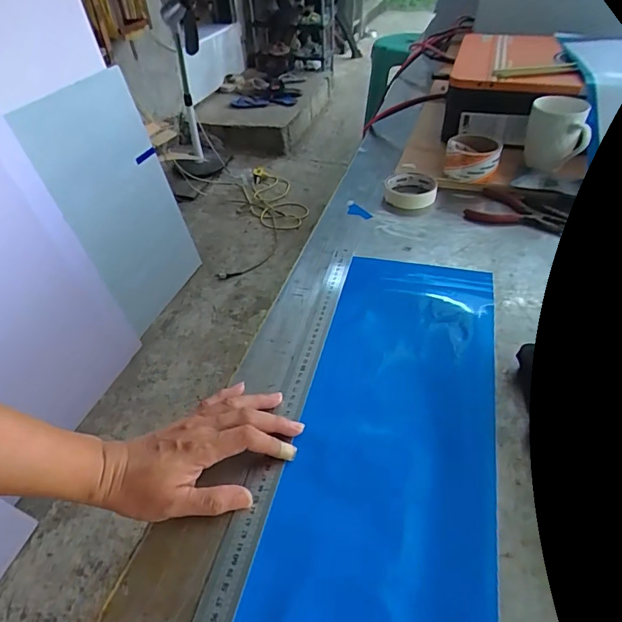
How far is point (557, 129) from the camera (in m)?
0.702
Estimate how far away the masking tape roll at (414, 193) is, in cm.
75.3
